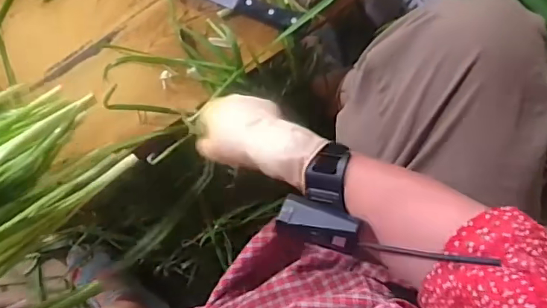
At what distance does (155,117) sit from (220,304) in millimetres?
269

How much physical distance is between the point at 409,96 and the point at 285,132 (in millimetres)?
122

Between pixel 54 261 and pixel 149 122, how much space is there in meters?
0.43

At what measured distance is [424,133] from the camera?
0.45 meters

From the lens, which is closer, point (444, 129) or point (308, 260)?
point (444, 129)

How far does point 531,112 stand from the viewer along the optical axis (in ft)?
1.39

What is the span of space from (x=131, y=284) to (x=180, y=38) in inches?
17.74

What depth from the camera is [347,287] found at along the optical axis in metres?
0.46

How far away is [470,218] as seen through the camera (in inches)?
15.28

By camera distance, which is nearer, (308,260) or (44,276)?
(308,260)

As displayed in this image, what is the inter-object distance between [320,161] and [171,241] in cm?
49.7

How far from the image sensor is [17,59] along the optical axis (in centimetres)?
65.7

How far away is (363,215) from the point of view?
0.44 meters

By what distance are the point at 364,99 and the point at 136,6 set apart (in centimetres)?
35.0

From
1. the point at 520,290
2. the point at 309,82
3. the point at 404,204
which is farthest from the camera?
the point at 309,82

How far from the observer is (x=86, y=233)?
2.865 ft

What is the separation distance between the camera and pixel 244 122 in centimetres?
49.9

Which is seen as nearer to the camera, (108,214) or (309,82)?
(309,82)

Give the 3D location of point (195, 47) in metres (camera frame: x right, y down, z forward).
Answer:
(-0.110, -0.148, 0.655)

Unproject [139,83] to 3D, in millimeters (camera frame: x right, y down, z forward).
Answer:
(-186, -97, 648)

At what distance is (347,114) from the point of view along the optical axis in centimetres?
55.2

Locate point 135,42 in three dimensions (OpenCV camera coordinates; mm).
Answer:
(-193, -155, 652)

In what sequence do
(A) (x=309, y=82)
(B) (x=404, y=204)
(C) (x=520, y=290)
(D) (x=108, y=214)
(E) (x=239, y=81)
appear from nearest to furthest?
(C) (x=520, y=290)
(B) (x=404, y=204)
(E) (x=239, y=81)
(A) (x=309, y=82)
(D) (x=108, y=214)
